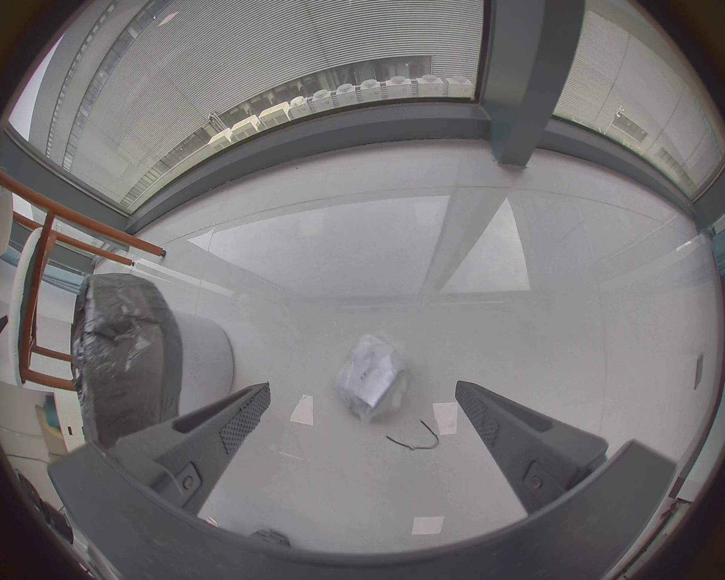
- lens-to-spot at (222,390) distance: 25.9 centimeters.
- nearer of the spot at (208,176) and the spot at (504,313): The spot at (504,313).
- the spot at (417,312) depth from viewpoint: 26.2 centimeters.
